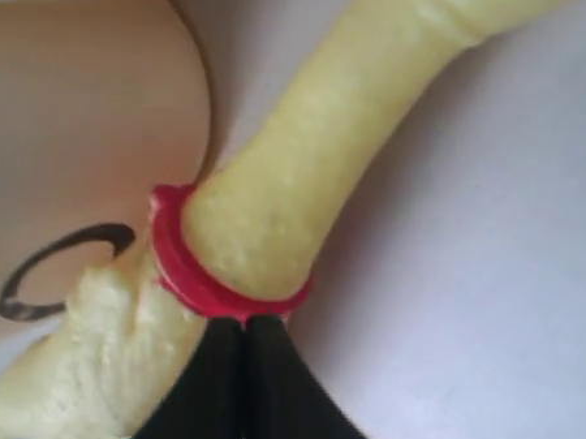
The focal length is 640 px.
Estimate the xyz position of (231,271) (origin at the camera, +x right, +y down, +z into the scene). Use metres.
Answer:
(-0.017, 0.014, 0.171)

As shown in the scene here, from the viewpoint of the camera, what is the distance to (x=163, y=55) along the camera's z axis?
0.221 m

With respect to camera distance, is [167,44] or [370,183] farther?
[167,44]

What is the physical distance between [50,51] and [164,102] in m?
0.045

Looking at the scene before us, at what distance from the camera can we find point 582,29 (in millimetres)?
149

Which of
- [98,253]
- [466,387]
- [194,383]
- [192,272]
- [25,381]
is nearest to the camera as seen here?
[194,383]

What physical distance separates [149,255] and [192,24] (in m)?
0.104

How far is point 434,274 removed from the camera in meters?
0.193

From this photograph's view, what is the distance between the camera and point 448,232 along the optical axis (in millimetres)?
186

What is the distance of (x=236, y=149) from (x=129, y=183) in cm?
4.2

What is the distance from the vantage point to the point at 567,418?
0.579ft

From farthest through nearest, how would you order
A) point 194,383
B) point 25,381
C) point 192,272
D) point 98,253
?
point 98,253 > point 25,381 > point 192,272 > point 194,383

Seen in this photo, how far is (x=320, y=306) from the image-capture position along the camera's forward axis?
0.747ft

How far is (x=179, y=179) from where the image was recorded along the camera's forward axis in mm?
243

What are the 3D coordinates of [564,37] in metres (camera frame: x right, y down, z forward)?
(0.062, -0.042, 0.151)

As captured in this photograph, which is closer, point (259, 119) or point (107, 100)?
point (107, 100)

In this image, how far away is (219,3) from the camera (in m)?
0.224

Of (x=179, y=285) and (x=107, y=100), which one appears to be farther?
(x=107, y=100)

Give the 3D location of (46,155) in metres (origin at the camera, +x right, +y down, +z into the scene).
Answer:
(-0.074, -0.019, 0.188)

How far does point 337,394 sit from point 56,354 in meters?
0.098

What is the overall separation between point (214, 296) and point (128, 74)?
0.084 m

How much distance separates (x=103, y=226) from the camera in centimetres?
23.1

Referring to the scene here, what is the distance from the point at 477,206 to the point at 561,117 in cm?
3.2
